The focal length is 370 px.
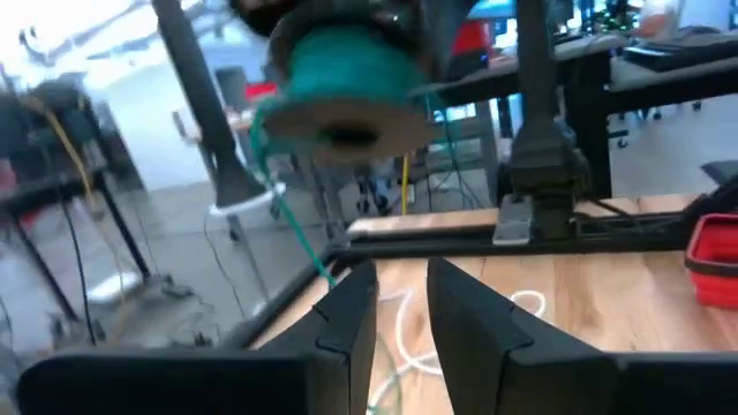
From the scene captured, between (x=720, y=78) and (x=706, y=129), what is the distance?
9.754 feet

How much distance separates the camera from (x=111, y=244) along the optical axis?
110.91 inches

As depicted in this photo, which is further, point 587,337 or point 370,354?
point 587,337

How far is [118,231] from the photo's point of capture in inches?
107.64

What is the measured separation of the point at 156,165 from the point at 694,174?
5.308 meters

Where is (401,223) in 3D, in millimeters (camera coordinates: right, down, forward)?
(60, 24, 752)

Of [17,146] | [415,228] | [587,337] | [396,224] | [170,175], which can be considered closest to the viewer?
[587,337]

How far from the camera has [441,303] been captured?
0.295 ft

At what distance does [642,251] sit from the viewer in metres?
0.463

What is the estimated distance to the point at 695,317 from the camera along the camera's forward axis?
1.142ft

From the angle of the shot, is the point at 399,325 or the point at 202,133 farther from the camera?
the point at 202,133

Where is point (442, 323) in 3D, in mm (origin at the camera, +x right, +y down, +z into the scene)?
(17, 27, 90)

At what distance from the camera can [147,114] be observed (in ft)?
14.854

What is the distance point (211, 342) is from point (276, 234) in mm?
1449

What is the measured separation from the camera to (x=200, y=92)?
5.501 ft

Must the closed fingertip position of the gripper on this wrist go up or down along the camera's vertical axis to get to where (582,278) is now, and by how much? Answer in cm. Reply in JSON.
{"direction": "down", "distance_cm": 6.2}

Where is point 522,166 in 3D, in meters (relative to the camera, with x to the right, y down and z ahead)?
(0.192, -0.057, 0.475)

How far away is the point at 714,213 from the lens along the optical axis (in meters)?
0.403

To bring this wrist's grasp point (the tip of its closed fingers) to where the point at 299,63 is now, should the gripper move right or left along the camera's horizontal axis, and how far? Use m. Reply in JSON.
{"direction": "left", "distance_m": 0.035}

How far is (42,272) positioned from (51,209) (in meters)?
0.390

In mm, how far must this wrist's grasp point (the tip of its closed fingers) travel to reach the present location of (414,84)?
65

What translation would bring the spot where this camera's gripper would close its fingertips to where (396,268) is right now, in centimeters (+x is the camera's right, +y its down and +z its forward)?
(2.8, 7.1, 48.0)

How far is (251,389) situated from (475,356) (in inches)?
1.93

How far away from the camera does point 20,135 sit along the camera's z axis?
6.464 feet

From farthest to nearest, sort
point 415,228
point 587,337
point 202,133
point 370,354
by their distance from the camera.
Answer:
point 202,133 → point 415,228 → point 587,337 → point 370,354

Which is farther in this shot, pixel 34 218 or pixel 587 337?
pixel 34 218

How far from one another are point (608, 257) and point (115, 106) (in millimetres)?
5429
